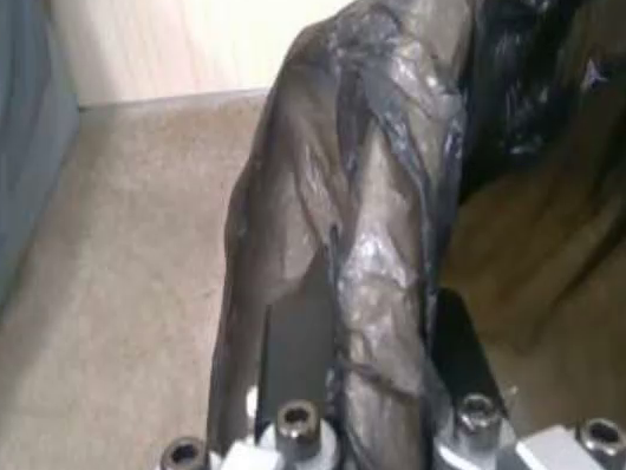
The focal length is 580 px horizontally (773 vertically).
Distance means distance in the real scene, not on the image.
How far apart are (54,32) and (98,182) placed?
6.80 inches

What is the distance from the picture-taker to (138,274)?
716 millimetres

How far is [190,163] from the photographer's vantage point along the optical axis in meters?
0.826

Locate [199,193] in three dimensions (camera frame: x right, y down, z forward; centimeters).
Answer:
(-15.6, -4.2, 79.0)

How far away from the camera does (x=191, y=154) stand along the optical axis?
0.841 m

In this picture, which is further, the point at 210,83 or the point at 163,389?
the point at 210,83

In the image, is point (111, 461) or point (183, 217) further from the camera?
point (183, 217)

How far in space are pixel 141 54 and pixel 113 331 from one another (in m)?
0.350

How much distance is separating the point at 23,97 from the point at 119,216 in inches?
6.36

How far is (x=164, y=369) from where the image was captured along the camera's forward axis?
0.631 m

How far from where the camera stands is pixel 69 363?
2.119ft

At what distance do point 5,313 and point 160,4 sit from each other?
0.377 metres

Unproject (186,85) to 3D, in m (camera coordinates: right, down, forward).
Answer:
(-0.197, -0.172, 0.901)

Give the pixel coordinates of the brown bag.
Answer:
(378, 223)

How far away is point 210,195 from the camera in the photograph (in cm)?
78.4

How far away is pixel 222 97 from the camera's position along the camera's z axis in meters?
0.909

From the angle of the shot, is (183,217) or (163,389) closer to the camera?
(163,389)

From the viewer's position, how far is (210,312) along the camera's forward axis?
670 mm
